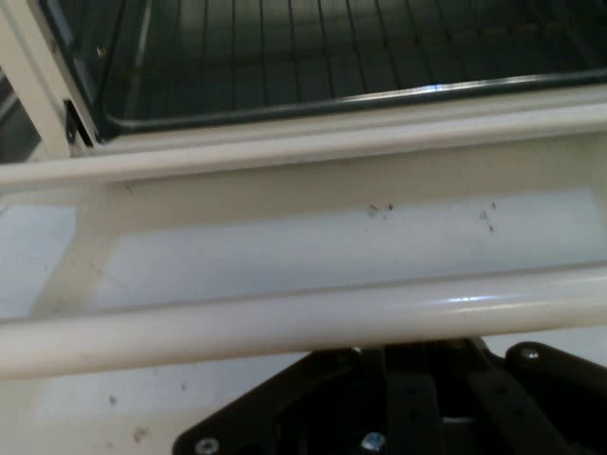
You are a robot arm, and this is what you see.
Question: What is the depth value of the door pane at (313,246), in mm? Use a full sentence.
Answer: The z-distance from the camera to the door pane at (313,246) is 390 mm.

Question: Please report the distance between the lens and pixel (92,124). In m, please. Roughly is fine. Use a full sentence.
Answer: The distance between the lens and pixel (92,124) is 0.39 m.

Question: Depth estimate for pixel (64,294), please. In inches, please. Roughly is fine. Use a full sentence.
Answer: Looking through the camera, pixel (64,294) is about 15 in away.

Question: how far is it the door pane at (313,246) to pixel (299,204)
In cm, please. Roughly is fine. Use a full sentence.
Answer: The door pane at (313,246) and pixel (299,204) sit about 4 cm from each other.

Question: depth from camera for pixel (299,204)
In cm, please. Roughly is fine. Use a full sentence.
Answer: From the lens, pixel (299,204) is about 42 cm away.

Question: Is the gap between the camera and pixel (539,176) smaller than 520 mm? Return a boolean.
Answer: true

